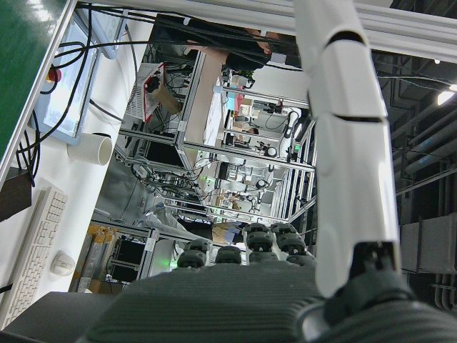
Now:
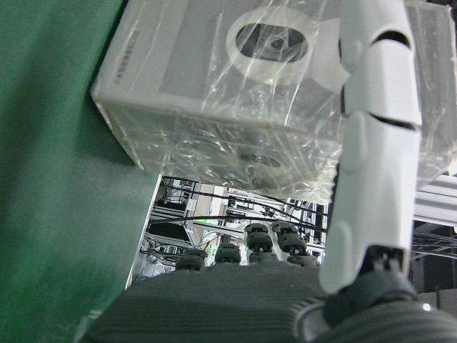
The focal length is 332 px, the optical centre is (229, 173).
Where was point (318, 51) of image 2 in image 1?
out of view
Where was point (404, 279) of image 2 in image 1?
on the gripper
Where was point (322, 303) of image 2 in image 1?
on the gripper
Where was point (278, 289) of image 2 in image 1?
on the gripper
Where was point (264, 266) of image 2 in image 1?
on the gripper
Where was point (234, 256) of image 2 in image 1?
on the gripper
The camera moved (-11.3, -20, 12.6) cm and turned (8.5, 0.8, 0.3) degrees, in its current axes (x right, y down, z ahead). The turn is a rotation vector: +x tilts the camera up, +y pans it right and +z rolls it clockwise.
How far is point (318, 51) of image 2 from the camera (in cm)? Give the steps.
In image 1: out of view, so can't triangulate
Depth by eye ≈ 14.0 cm
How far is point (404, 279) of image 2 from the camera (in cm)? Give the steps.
In image 1: it moves with the camera, so can't triangulate
Depth by eye ≈ 7.8 cm
